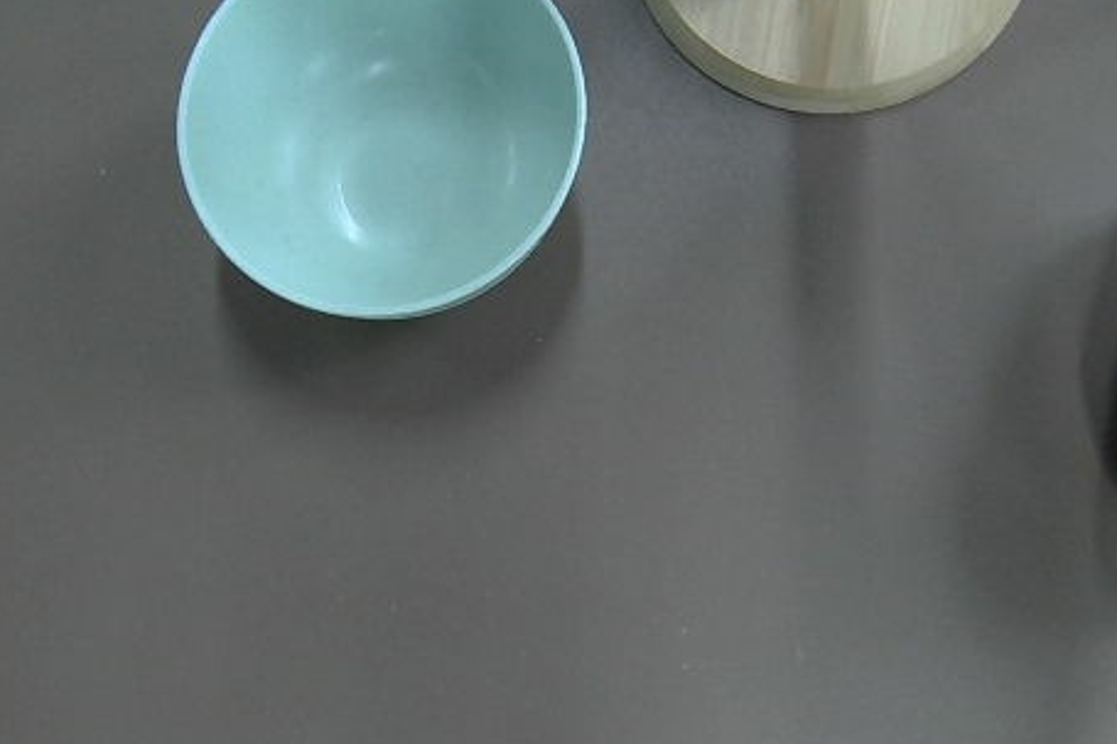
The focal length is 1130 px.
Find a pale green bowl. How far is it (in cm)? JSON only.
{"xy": [381, 109], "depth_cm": 41.7}
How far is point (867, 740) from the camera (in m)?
0.387
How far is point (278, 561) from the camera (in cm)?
40.8
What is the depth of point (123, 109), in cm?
43.6
